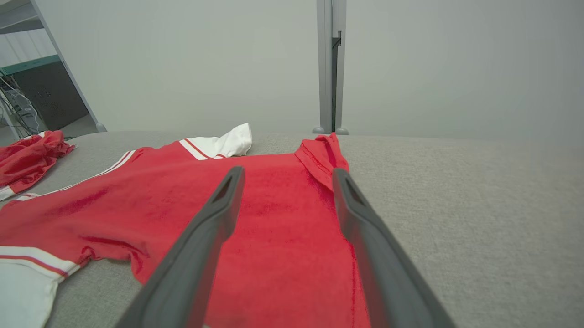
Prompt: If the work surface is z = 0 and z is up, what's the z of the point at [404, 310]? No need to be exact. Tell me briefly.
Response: It's 11 centimetres up.

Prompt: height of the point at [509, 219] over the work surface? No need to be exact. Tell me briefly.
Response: Its height is 0 centimetres.

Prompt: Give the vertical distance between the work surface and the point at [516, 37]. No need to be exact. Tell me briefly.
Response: Its height is 10 centimetres.

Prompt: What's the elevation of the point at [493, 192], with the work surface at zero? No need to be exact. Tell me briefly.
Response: It's 0 centimetres up.

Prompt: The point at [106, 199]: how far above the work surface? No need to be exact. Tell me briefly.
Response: It's 3 centimetres up.

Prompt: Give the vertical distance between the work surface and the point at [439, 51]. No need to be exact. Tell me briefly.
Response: Its height is 8 centimetres.

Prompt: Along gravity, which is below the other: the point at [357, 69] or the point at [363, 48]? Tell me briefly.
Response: The point at [357, 69] is lower.

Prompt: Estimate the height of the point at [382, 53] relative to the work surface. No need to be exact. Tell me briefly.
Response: It's 8 centimetres up.

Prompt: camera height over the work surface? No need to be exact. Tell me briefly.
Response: The camera is at 17 centimetres.

